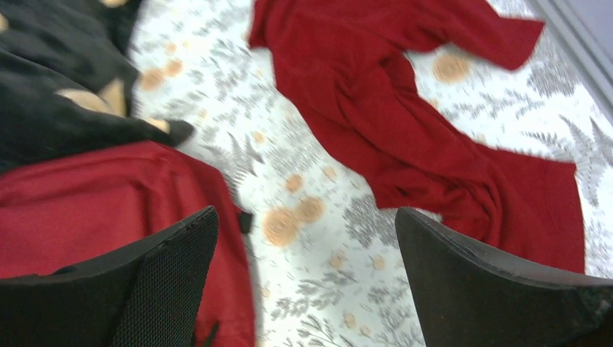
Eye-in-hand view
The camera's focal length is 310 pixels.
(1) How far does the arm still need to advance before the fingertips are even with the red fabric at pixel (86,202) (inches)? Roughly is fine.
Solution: approximately 4 in
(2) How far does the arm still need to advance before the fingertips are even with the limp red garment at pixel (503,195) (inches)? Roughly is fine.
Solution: approximately 4 in
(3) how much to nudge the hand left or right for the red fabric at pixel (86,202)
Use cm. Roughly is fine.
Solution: left by 22 cm
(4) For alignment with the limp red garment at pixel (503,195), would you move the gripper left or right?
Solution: right
